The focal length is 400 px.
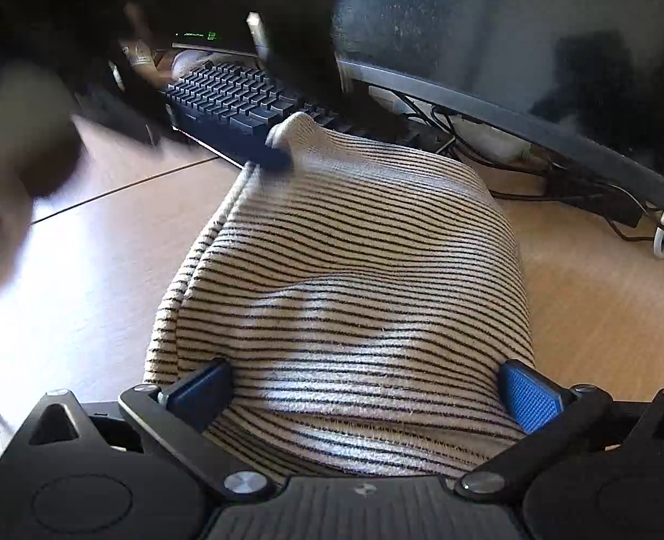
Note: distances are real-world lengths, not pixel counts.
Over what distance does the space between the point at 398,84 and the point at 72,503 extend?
1.088 feet

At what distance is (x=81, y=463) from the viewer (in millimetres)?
53

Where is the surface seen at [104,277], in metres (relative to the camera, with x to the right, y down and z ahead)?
(-0.157, 0.005, 0.246)

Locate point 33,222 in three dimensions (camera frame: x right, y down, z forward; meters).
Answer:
(-0.279, -0.043, 0.296)

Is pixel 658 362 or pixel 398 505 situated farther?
pixel 658 362

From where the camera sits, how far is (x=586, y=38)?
0.177m

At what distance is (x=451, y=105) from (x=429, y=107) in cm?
12.2

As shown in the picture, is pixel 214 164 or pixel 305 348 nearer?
pixel 305 348

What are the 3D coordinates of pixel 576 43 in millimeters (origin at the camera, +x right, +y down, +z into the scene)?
(145, -139, 183)

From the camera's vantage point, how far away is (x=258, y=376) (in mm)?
122

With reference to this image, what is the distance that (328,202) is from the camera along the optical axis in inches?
7.11

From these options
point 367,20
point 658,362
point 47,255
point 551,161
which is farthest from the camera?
point 551,161

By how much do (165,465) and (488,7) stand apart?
0.978ft

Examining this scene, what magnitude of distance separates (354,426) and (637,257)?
1.056 ft

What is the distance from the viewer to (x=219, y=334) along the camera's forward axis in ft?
0.416

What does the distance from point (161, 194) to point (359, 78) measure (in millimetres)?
204

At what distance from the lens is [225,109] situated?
0.403 metres

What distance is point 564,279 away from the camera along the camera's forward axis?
259mm

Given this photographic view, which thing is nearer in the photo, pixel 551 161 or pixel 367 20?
pixel 367 20

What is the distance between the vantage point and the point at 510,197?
0.346m

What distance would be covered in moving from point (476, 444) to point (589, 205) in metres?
0.333

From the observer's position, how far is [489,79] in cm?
24.0

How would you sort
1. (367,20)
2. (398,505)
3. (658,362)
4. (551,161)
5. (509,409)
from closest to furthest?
(398,505) < (509,409) < (658,362) < (367,20) < (551,161)
